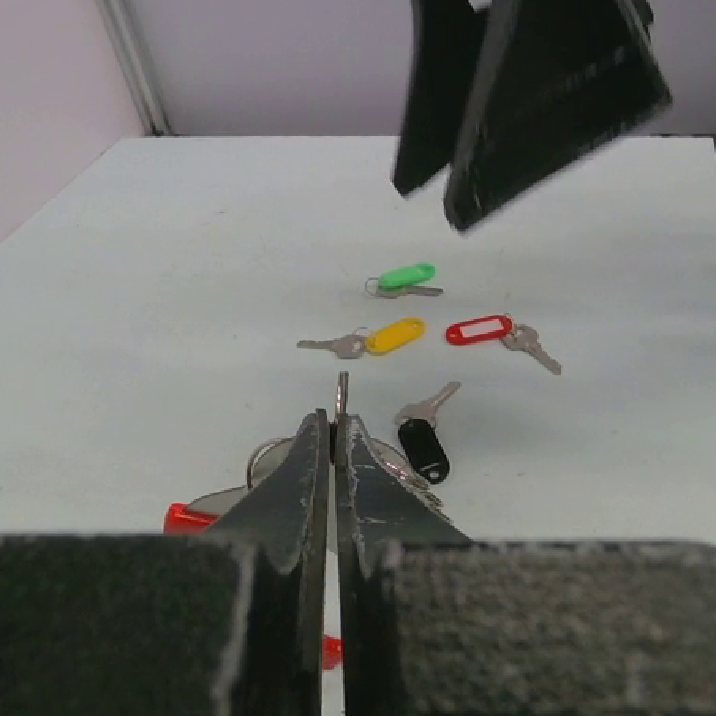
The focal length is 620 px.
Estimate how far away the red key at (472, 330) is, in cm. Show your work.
Actual size ≈ 4.9 cm
Edge pixels: (445, 335), (513, 324)
Size in pixels = √((513 − 445)² + (335 − 324)²) = 69 px
Depth = focal length × actual size / size in pixels = 620 × 4.9 / 69 = 44.0 cm
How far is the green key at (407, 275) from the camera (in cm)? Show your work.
Actual size ≈ 4.9 cm
Edge pixels: (378, 283), (434, 269)
Size in pixels = √((434 − 378)² + (283 − 269)²) = 58 px
Depth = focal length × actual size / size in pixels = 620 × 4.9 / 58 = 52.4 cm
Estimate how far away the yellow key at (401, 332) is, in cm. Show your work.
Actual size ≈ 4.7 cm
Edge pixels: (367, 348), (422, 324)
Size in pixels = √((422 − 367)² + (348 − 324)²) = 60 px
Depth = focal length × actual size / size in pixels = 620 × 4.7 / 60 = 48.6 cm
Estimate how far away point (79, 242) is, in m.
0.639
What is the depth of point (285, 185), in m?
0.663
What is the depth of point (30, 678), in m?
0.030
